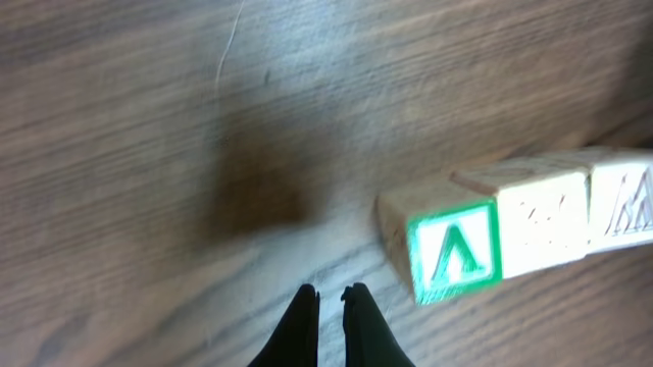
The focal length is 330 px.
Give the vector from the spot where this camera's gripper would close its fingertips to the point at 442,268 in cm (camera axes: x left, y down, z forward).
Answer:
(-3.6, -0.8, 0.6)

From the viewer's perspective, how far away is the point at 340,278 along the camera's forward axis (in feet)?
0.43

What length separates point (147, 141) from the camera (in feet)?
0.36

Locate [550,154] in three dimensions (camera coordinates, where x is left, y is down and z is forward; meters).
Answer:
(-0.089, -0.012, 0.132)

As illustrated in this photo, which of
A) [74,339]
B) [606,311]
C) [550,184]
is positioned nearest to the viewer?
[550,184]

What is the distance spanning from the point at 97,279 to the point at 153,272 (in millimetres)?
19

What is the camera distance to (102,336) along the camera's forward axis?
0.402 feet

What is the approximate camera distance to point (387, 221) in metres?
0.12

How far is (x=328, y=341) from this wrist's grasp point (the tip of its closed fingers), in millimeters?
51

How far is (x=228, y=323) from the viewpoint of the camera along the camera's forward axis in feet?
0.42

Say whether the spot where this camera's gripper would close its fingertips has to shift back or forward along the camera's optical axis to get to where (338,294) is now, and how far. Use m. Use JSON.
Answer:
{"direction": "forward", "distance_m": 0.037}

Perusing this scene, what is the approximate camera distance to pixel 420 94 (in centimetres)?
12.0

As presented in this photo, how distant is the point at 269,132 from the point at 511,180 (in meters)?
0.08

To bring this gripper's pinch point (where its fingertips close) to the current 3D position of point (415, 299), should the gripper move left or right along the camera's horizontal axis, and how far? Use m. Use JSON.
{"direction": "right", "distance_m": 0.028}

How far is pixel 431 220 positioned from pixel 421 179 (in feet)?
0.10

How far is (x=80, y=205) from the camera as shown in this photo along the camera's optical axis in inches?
4.42

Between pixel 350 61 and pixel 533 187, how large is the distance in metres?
0.07

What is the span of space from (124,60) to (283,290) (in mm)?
97

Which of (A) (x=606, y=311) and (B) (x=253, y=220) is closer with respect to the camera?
(B) (x=253, y=220)

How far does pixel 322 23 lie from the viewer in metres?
0.11

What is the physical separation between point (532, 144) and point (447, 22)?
0.06 metres

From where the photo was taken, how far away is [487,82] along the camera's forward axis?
123 millimetres

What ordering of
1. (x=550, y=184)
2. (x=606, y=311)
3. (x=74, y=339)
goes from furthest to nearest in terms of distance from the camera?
(x=606, y=311) → (x=74, y=339) → (x=550, y=184)

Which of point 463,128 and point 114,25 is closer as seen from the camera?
point 114,25

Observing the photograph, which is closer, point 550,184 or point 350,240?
point 550,184

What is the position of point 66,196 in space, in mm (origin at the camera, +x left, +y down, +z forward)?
(88, 4, 111)

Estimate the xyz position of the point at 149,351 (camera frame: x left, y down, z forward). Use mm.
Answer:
(69, 64, 126)
